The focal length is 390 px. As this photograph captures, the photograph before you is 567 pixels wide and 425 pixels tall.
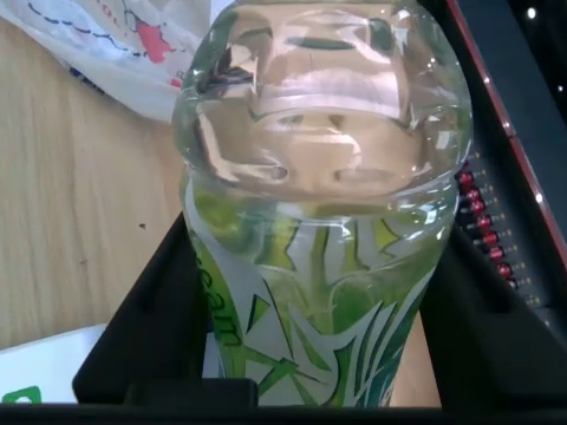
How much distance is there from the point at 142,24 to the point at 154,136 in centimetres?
12.7

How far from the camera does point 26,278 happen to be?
0.177 metres

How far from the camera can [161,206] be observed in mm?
294

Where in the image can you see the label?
(308, 319)

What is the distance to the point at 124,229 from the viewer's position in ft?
0.813

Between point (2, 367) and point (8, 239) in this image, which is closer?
point (2, 367)

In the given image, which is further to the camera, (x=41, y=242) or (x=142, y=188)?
(x=142, y=188)

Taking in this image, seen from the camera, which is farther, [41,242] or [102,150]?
[102,150]

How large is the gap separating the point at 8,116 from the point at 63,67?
0.068 m

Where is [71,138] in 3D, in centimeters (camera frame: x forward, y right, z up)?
(23.5, -13.1, 4.6)

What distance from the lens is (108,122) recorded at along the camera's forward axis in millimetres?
273

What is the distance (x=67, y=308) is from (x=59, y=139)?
10.1 cm

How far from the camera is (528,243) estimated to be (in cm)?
180.0

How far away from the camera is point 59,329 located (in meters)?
0.182

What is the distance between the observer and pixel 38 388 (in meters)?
0.121

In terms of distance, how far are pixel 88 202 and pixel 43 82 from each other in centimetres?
7.9

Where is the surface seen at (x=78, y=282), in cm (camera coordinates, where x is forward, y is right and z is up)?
(20.1, -10.8, -3.7)

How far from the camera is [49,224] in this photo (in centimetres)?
19.8
